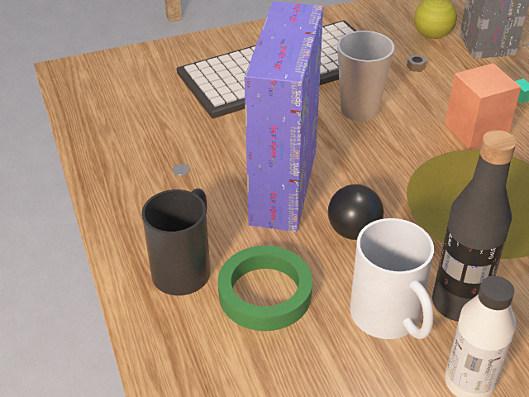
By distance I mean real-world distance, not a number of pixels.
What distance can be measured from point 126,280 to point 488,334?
0.412 meters

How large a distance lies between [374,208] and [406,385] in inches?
8.34

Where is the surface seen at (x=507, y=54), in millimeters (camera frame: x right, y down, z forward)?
(383, -227, 1250)

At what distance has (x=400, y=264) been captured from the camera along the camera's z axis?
876 millimetres

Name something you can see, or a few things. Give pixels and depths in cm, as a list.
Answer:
- ball (354, 210): 91.5 cm

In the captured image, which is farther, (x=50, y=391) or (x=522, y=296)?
(x=50, y=391)

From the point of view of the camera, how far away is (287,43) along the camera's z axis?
2.869 feet

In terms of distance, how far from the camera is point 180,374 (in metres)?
0.821

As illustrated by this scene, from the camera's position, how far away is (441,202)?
1003 mm

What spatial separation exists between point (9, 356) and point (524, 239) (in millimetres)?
1213

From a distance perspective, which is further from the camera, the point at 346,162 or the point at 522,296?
the point at 346,162

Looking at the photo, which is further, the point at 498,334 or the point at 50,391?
the point at 50,391

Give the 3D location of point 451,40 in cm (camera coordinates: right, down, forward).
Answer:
(30.4, -25.6, 128.7)

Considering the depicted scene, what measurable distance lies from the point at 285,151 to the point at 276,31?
0.136 m

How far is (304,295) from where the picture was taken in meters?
0.866

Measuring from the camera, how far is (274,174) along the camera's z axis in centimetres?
91.3

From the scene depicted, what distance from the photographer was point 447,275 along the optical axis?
0.836m

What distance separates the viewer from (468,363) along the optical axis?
759mm
